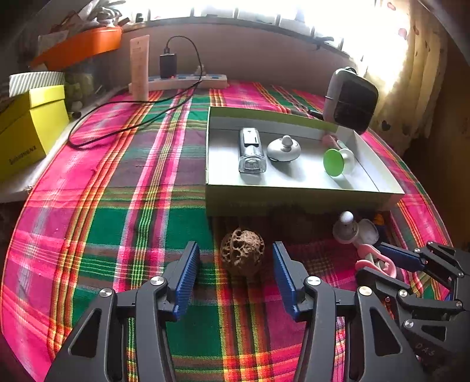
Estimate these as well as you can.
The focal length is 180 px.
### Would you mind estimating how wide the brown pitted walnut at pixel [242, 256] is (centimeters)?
2.7 cm

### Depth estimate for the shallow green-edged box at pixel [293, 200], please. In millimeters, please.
135 mm

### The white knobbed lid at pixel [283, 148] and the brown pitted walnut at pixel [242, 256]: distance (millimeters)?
135 mm

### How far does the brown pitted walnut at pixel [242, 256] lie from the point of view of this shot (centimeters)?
10.2 cm

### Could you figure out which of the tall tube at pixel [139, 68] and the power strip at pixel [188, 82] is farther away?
the power strip

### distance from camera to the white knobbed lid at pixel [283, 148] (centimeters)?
18.9 cm

